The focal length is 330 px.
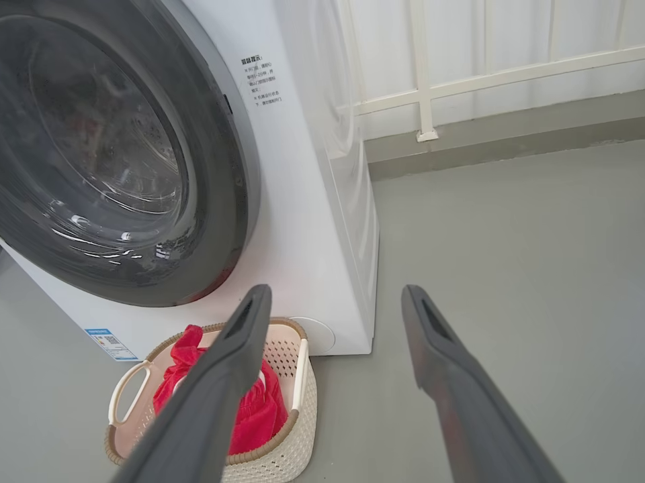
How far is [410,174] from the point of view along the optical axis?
1.122 metres

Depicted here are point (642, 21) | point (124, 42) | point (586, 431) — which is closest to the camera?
point (124, 42)

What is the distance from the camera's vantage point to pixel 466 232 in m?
0.799

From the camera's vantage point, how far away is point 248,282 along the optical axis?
0.507 metres

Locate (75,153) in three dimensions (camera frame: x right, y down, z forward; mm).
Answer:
(-356, -126, 472)

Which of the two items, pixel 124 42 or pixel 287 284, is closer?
pixel 124 42

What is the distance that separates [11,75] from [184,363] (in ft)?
1.405

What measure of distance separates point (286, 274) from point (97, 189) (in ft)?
1.049

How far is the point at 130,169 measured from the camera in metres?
0.458

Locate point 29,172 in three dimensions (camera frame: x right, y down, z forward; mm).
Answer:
(-430, -102, 477)

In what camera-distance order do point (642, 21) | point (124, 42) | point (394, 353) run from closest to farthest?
point (124, 42)
point (394, 353)
point (642, 21)

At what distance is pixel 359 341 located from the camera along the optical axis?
0.549 metres

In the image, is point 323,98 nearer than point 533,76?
Yes

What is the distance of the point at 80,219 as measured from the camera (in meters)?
0.513

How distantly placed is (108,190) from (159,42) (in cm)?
29.8

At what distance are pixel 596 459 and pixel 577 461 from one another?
0.022 meters

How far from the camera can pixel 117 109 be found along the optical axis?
392 mm

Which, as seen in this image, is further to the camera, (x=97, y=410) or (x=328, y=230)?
(x=97, y=410)

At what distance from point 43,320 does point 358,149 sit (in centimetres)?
107.0

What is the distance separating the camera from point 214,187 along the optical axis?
371mm

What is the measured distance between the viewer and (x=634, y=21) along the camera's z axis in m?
0.927

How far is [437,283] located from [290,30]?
1.780 feet

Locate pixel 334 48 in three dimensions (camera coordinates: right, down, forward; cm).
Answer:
(1.8, -30.7, 52.5)
